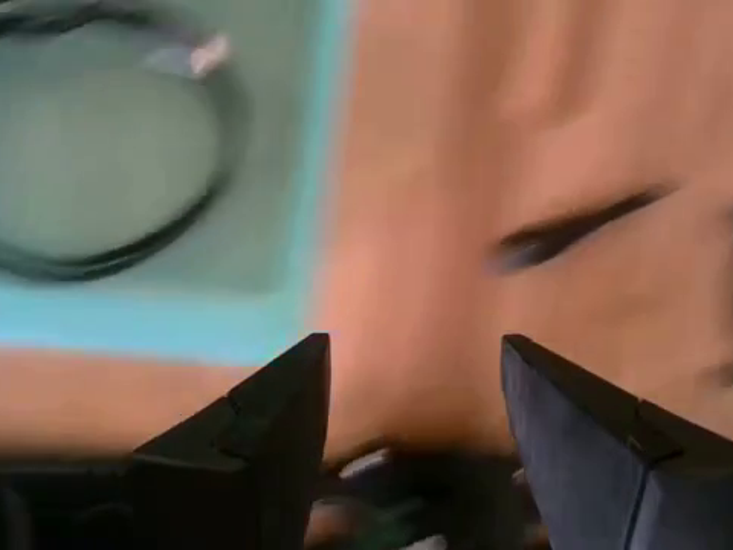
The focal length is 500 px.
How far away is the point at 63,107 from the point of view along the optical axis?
23.3 cm

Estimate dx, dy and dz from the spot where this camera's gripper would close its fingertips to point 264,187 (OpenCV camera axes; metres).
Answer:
(-0.066, -0.066, 0.150)

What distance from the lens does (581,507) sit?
73 mm

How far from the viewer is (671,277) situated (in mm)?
316

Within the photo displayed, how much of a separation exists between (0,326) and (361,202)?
191 millimetres

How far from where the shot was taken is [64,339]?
0.831 ft

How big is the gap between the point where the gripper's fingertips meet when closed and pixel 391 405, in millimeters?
195

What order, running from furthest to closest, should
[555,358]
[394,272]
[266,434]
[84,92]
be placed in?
[394,272] → [84,92] → [555,358] → [266,434]

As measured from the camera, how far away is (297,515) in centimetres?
7.4

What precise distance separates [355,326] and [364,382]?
0.115 ft

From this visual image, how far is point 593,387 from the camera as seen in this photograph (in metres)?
0.08

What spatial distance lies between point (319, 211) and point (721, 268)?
0.27m

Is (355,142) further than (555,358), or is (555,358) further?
(355,142)

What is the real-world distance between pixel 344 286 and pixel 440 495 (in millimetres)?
135

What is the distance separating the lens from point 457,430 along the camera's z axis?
30.7 cm

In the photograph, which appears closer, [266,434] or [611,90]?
[266,434]

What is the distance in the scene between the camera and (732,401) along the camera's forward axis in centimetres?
34.4

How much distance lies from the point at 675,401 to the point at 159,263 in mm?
344

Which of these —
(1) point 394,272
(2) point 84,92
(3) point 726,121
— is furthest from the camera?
(3) point 726,121

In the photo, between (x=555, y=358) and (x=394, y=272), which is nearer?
(x=555, y=358)

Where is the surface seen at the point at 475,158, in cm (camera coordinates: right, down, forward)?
(6.2, -6.6, 27.8)

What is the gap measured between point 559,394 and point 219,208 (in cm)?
21.4

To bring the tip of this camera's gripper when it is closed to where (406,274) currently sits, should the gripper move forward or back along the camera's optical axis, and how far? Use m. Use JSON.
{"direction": "forward", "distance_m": 0.173}

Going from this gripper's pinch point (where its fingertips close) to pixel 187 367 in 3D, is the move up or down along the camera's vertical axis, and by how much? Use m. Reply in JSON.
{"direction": "down", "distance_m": 0.030}

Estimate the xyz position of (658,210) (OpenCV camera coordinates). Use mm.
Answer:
(185, -41, 306)

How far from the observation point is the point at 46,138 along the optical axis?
0.23 metres

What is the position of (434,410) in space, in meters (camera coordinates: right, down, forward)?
(0.042, 0.083, 0.301)
